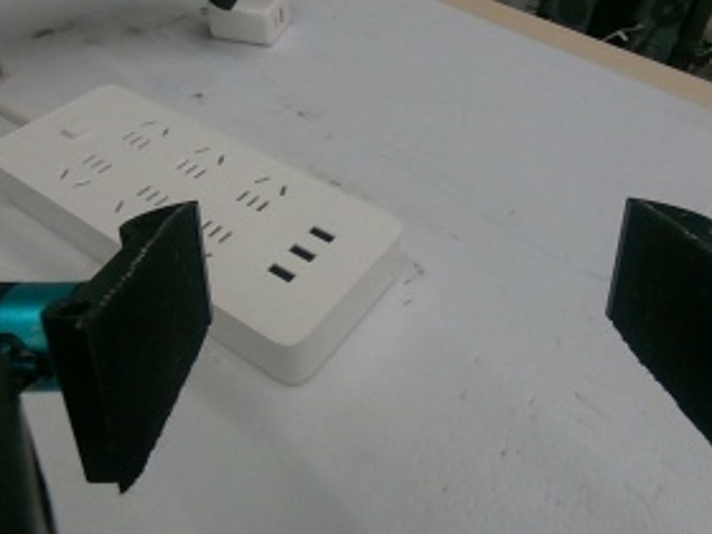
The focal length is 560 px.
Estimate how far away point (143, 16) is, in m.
0.462
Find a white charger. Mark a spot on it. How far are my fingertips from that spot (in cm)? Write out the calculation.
Where the fingertips would meet: pixel (409, 296), depth ≈ 11.2 cm
White charger: pixel (255, 21), depth ≈ 41.5 cm
Forward = object depth - fingertip depth = 41.5 - 11.2 = 30.3 cm
Right of the fingertips ≈ -9.2 cm
Down from the fingertips ≈ -18.9 cm
Straight-line distance = √(forward² + right² + down²) = √(30.3² + (-9.2)² + (-18.9)²) = 36.9 cm
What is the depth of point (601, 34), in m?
1.528
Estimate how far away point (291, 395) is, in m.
0.227
